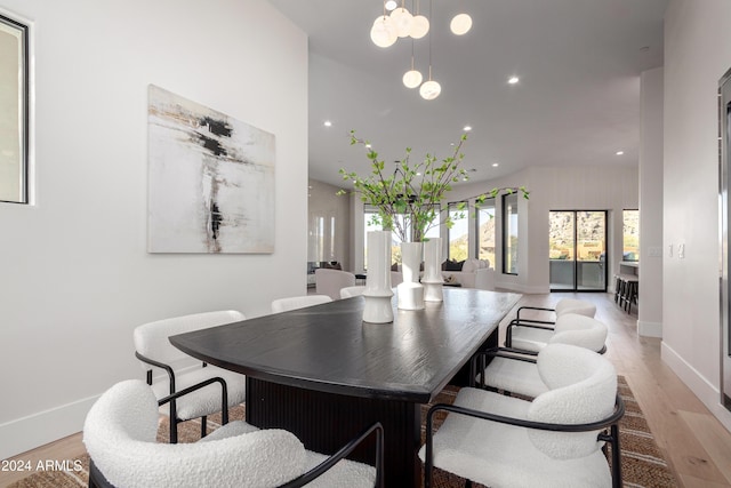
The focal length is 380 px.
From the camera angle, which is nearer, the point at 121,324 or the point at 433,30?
the point at 121,324

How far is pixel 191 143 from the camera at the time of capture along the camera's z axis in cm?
263

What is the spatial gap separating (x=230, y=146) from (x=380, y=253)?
6.40ft

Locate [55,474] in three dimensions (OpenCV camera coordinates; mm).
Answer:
(-1374, 1022, 1664)

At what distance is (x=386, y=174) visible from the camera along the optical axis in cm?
968

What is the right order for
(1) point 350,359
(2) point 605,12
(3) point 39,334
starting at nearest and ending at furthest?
(1) point 350,359 < (3) point 39,334 < (2) point 605,12

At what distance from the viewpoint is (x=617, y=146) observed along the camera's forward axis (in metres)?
7.53

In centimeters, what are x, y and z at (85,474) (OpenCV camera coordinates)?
(-124, 102, 166)

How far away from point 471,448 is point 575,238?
33.4ft

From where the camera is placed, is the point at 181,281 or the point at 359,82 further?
the point at 359,82

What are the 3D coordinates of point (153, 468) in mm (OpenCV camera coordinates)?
(-302, 320, 536)

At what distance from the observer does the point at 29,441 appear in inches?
73.4

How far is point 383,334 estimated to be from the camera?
137 centimetres

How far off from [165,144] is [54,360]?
140 centimetres

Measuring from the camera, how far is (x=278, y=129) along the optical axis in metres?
3.44

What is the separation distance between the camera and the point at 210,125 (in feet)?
9.11

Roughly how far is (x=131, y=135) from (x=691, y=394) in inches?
162

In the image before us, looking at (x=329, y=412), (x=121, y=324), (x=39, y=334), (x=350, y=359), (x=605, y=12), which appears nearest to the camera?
(x=350, y=359)

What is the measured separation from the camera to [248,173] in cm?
309

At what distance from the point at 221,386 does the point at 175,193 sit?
58.6 inches

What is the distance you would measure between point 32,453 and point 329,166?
25.6 feet

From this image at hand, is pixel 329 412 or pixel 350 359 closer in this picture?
pixel 350 359

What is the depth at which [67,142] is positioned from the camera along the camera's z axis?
2027 mm
